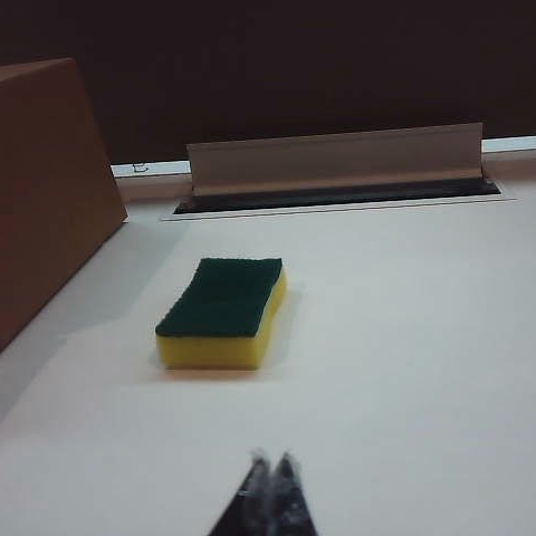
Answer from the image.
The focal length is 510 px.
Could you tell me how far to the left or right the sponge at 225,313 is from the fingers (cm)?
=> 6.5 centimetres to the left, roughly.
